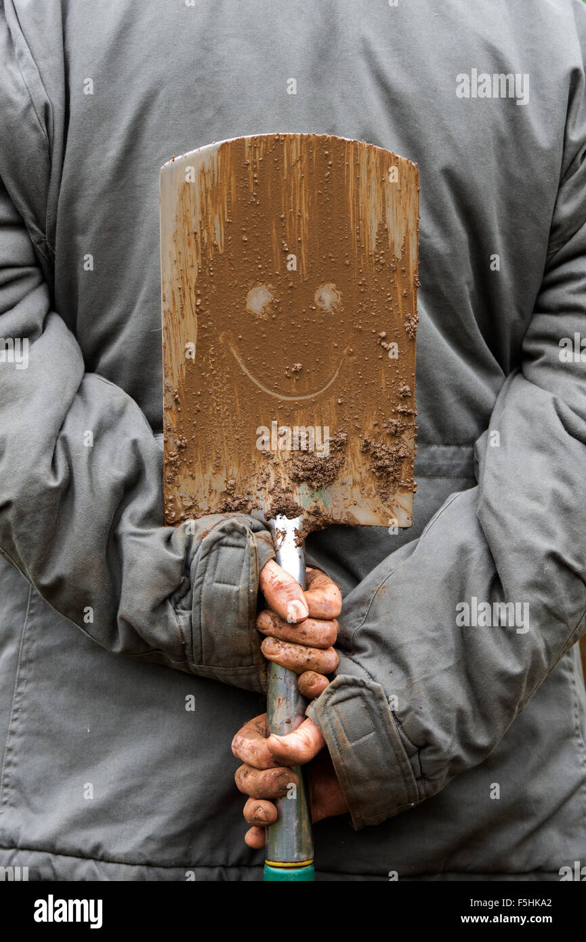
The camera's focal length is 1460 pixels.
<question>What is the true length of the jacket cuff near <225, 601>, not its size in pixels (centimeters)? Just the number.</question>
<answer>12.1</answer>
<question>How far apart, point to point, are the jacket cuff near <225, 601> and the metal shaft of spade near <284, 722> (centimeters)? Just the number.</question>
<answer>10.0</answer>
<question>Camera distance of the metal shaft of spade near <284, 722> (centimeters)? Just the number.</question>
<answer>107.4</answer>
